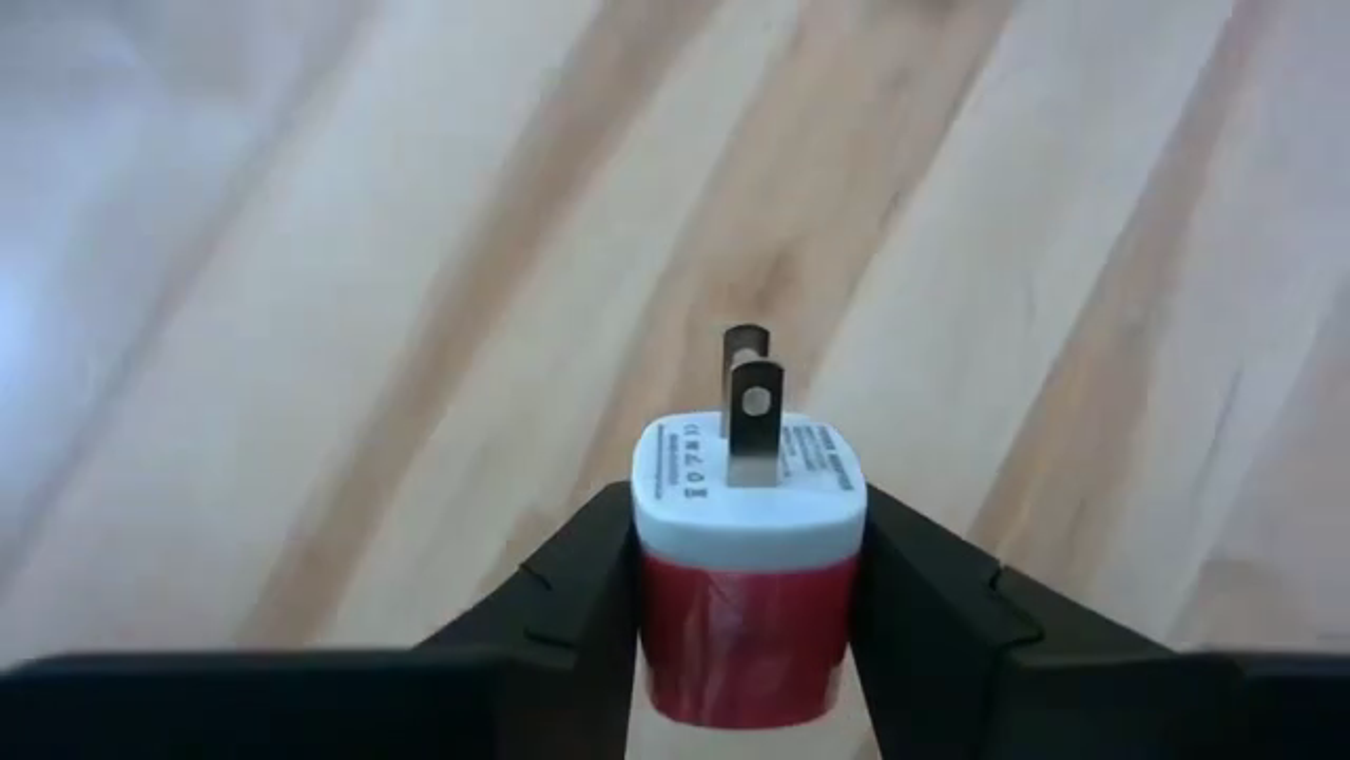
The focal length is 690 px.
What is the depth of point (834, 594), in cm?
8.4
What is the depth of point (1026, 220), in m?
0.149
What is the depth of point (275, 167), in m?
0.157
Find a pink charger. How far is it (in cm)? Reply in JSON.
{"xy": [747, 473], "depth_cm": 8.5}
